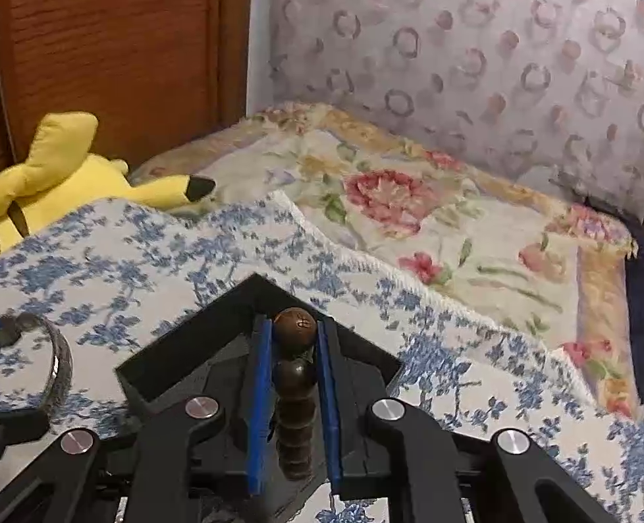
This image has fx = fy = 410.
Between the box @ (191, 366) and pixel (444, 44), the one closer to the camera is the box @ (191, 366).
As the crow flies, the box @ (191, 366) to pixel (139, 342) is 0.055 m.
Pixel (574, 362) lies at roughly 0.663 m from the camera.
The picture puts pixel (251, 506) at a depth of 0.171 m.
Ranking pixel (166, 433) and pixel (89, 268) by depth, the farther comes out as pixel (89, 268).
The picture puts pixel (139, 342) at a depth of 0.298 m.
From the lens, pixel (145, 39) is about 0.883 m away.
